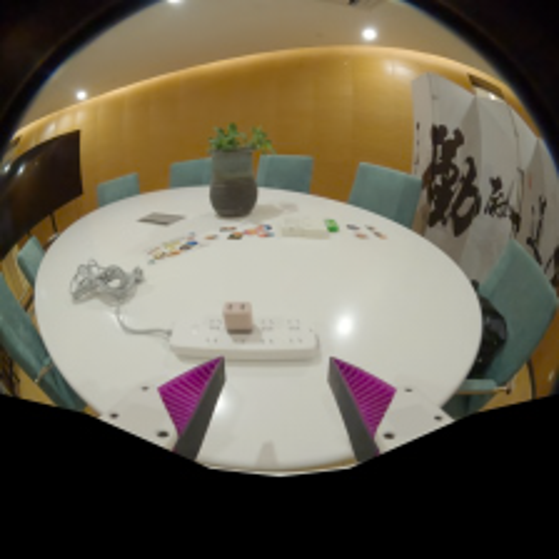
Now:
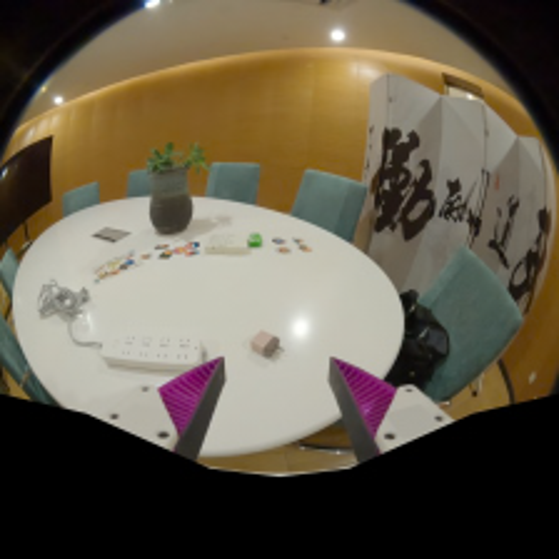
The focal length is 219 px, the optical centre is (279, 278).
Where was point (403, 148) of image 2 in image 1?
[450, 145]
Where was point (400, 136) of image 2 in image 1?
[447, 132]
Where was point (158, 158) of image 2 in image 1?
[223, 136]
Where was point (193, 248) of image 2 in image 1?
[265, 230]
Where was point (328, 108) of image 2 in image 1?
[369, 105]
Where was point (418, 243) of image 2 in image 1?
[465, 239]
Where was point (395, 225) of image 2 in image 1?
[446, 221]
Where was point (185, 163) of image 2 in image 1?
[250, 144]
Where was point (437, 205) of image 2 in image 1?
[483, 202]
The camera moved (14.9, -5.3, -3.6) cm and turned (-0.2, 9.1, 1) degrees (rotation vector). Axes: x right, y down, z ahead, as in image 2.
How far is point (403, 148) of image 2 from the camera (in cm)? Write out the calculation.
In image 1: (450, 145)
Lens distortion: too large to triangulate
Depth by eye ≈ 101.4 cm
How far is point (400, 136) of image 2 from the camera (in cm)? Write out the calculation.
In image 1: (447, 132)
Lens distortion: too large to triangulate
Depth by eye ≈ 96.5 cm
